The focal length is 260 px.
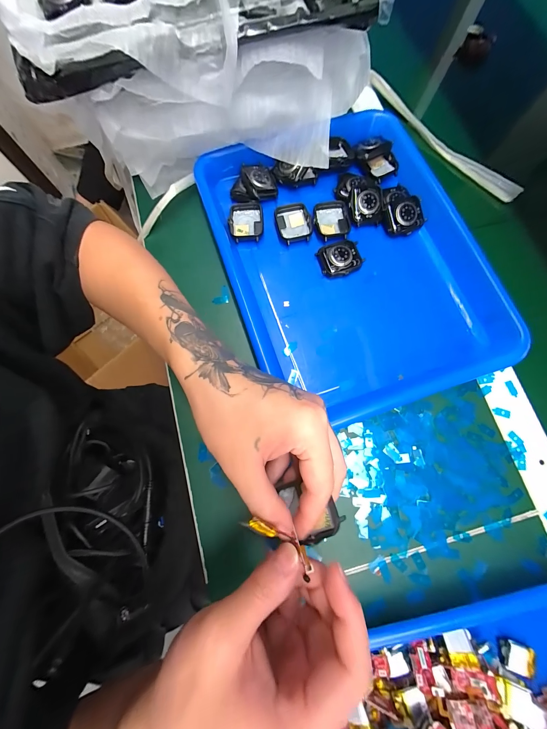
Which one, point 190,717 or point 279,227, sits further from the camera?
point 279,227

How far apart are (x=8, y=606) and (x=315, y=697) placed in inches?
9.39

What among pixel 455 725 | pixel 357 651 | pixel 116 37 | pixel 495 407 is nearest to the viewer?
pixel 357 651

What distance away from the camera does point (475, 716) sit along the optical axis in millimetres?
180

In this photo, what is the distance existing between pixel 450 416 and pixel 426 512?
0.09 meters

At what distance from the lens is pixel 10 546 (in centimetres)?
21.7

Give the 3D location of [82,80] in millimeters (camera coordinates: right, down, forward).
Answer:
(-160, -238, 221)

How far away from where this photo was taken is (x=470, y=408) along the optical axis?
0.26 meters

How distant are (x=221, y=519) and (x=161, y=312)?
0.19 meters

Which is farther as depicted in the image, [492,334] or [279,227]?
[279,227]

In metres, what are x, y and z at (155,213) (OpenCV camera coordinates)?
(-0.133, -0.170, 0.297)

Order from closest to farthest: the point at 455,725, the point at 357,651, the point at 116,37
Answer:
the point at 357,651, the point at 455,725, the point at 116,37

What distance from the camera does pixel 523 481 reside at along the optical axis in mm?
246

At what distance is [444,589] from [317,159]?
1.426 ft

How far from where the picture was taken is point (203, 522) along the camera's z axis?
241mm

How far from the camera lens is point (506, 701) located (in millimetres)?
186

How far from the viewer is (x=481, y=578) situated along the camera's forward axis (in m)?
0.23

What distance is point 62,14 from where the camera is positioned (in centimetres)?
20.2

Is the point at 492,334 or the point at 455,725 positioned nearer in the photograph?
the point at 455,725

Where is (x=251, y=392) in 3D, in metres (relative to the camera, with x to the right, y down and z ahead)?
(-0.014, 0.017, 0.163)

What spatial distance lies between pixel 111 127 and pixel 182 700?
1.424ft

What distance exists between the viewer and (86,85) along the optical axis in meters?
0.23

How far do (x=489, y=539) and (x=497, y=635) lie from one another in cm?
6.8
